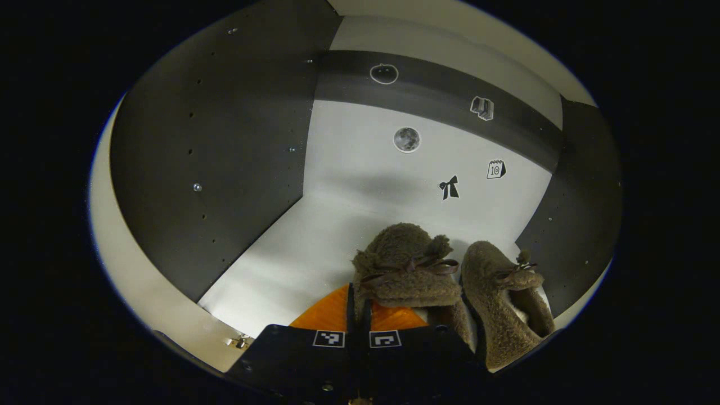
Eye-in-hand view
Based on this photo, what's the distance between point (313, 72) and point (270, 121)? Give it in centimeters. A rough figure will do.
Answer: 13cm
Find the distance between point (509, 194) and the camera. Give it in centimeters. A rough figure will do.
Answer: 27cm
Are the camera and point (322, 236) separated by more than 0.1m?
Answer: yes
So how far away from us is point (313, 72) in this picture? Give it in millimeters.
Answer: 196mm
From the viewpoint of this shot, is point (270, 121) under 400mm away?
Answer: yes
